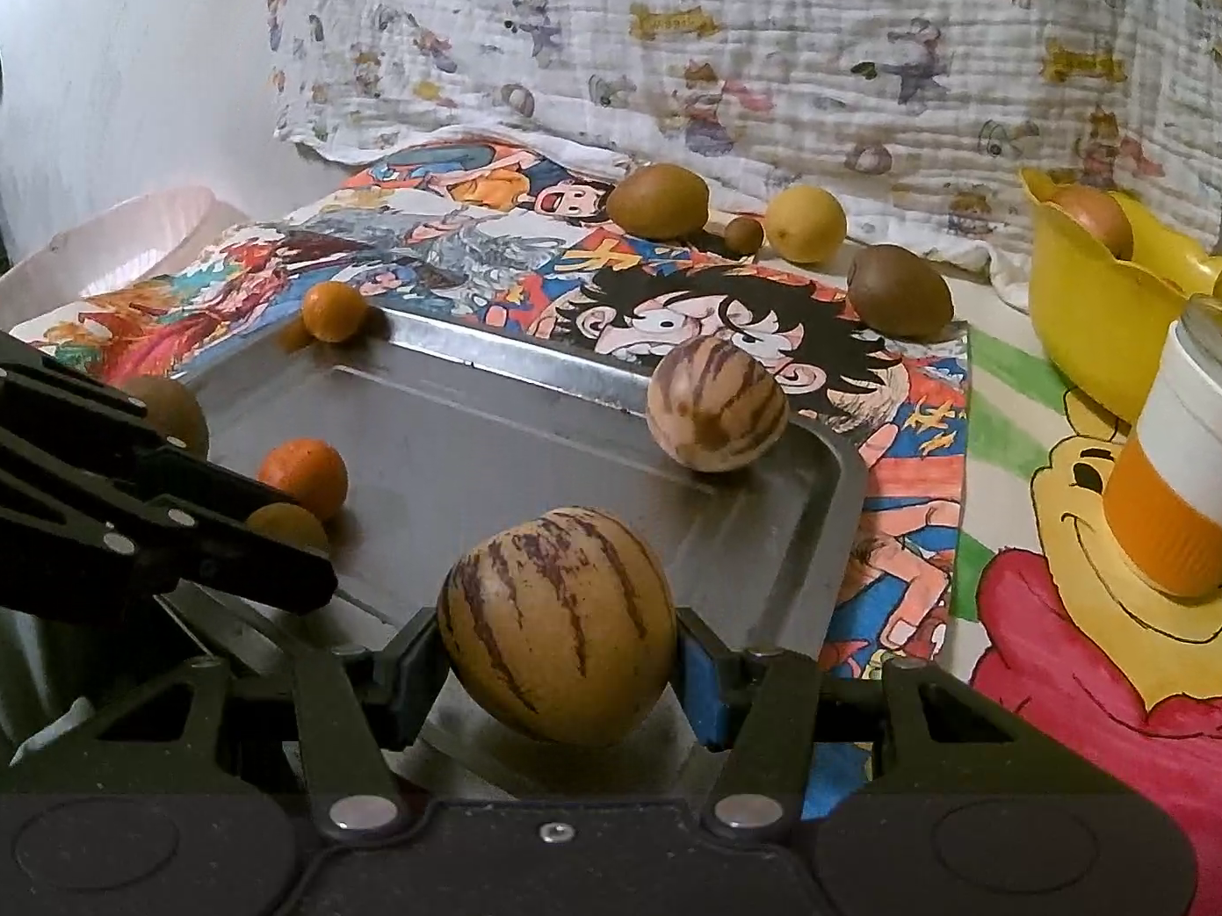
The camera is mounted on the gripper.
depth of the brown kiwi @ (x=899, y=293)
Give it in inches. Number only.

12.8

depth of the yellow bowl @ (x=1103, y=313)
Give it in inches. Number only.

9.5

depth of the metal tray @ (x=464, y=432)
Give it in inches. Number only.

10.9

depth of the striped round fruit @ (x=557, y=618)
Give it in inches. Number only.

4.6

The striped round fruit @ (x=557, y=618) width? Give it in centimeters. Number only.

4.4

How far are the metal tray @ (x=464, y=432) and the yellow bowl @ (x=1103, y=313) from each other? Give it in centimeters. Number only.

32.5

